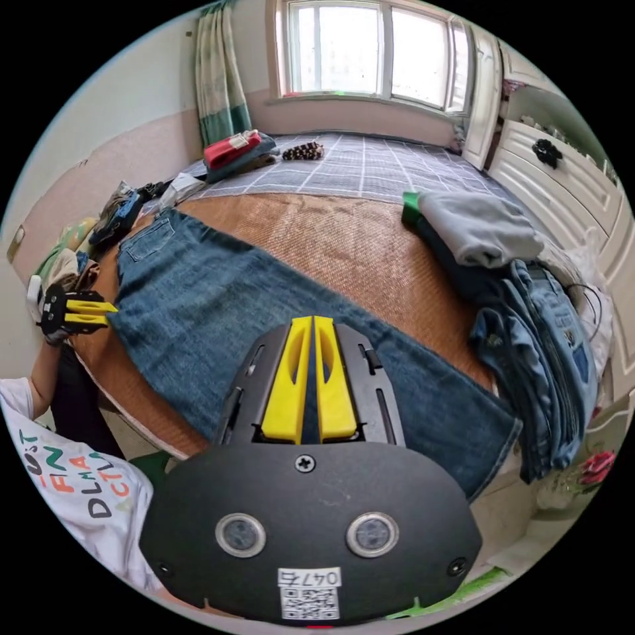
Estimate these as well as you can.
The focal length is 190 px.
Where along the depth axis is the spot at pixel (x=172, y=370), counting from the camera? Answer: The picture puts the spot at pixel (x=172, y=370) at a depth of 25.8 cm.
Give me the depth of the spot at pixel (x=447, y=374). Answer: Looking through the camera, the spot at pixel (x=447, y=374) is about 24.8 cm away.
I'd like the distance from the camera to the spot at pixel (x=226, y=382). Answer: Judging by eye, the spot at pixel (x=226, y=382) is 25.7 cm from the camera.
Is it more than 50 cm from the camera to the spot at pixel (x=258, y=281)? Return a boolean. Answer: false
Could you tell me how far apart the spot at pixel (x=226, y=382) and the spot at pixel (x=258, y=281) really are? Answer: The distance from the spot at pixel (x=226, y=382) to the spot at pixel (x=258, y=281) is 19.5 cm.
